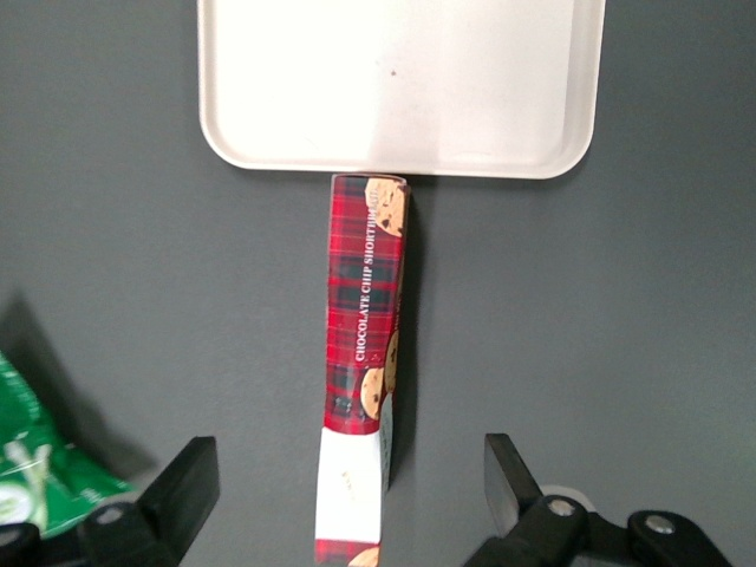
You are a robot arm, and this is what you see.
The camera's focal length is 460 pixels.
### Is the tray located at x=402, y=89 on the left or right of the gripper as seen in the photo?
right

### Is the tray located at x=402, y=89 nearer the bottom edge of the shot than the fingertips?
no

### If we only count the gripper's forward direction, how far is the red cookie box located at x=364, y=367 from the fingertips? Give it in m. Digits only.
0.089

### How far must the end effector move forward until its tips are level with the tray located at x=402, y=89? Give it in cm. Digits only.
17.8

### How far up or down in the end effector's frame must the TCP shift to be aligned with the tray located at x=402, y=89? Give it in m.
up: 0.162

